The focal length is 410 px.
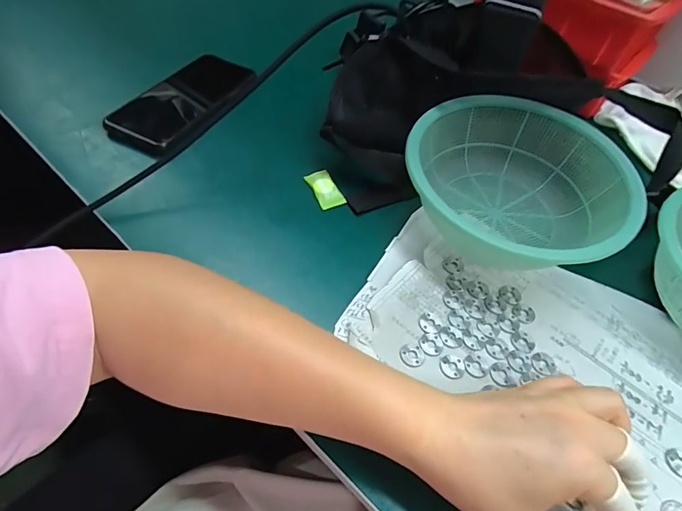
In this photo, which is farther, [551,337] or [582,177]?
[582,177]

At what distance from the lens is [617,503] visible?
0.198 metres

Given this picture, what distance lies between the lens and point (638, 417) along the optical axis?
0.281 metres

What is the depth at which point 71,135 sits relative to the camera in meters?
0.426

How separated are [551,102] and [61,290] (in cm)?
41.5

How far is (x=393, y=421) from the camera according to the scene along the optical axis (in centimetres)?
21.2

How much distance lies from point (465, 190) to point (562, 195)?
0.299 feet

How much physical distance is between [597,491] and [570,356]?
127 millimetres

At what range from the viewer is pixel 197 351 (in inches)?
9.08

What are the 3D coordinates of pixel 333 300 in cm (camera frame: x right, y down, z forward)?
(-0.6, 3.5, 32.0)

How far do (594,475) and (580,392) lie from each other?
0.050 m

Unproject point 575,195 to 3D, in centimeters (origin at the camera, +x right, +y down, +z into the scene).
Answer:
(22.2, -5.7, 38.8)

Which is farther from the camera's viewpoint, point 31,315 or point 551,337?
point 551,337

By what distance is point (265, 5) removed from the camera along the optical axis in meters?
1.037

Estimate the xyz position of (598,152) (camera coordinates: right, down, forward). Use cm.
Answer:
(23.0, -9.2, 36.6)

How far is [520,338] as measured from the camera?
0.311 metres

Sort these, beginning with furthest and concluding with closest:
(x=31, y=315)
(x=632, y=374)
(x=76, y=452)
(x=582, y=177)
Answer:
(x=76, y=452), (x=582, y=177), (x=632, y=374), (x=31, y=315)

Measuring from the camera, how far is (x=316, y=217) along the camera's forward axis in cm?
37.2

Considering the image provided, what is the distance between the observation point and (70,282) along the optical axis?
0.761ft

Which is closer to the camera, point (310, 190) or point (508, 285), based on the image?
point (508, 285)

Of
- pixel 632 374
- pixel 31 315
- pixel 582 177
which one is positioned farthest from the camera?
pixel 582 177

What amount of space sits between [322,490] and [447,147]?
14.06 inches

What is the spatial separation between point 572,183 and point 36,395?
0.446 m
